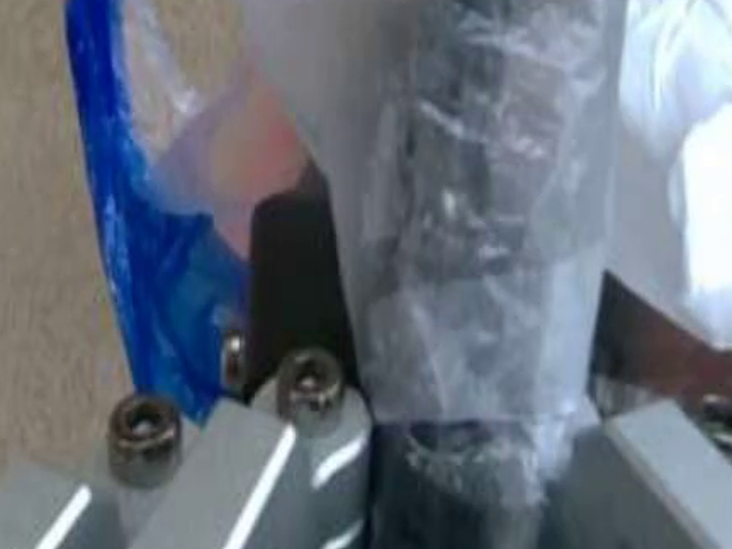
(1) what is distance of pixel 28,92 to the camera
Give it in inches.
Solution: 16.0
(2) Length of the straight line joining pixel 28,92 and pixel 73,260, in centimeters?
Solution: 6.9
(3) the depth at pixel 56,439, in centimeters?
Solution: 39.7
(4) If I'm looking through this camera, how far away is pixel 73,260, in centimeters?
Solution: 40.6
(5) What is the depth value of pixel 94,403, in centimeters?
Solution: 40.4
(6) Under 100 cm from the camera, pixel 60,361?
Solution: Yes
